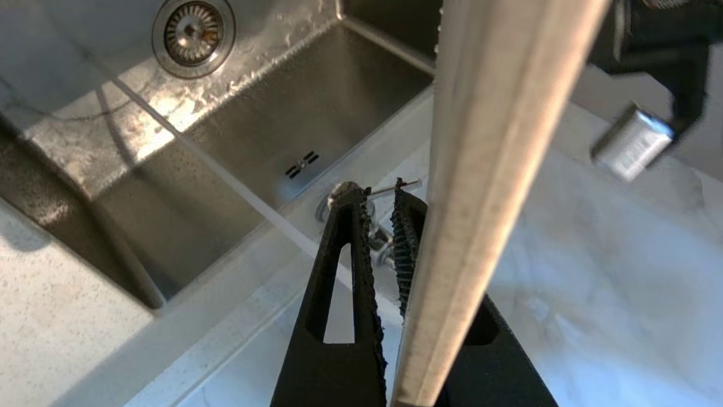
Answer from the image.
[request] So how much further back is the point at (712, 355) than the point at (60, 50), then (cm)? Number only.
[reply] 9
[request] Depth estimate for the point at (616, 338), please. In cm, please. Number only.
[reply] 57
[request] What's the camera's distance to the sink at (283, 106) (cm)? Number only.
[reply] 66
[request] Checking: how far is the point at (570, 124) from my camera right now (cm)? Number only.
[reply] 75
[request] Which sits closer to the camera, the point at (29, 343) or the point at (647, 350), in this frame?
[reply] point at (29, 343)
